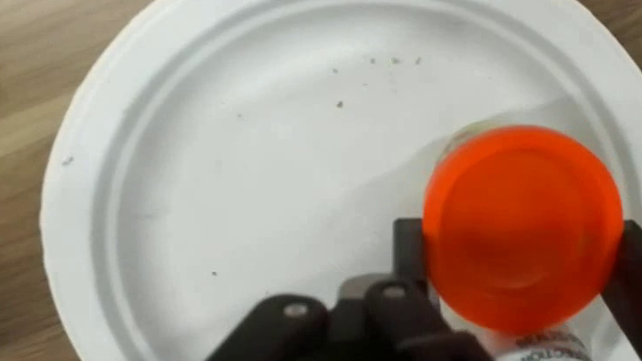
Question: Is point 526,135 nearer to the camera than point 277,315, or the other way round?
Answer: Point 277,315.

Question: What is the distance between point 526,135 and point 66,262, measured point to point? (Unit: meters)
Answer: 0.160 m.

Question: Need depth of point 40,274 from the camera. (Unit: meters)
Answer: 0.257 m.

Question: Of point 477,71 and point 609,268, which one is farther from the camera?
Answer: Point 477,71.

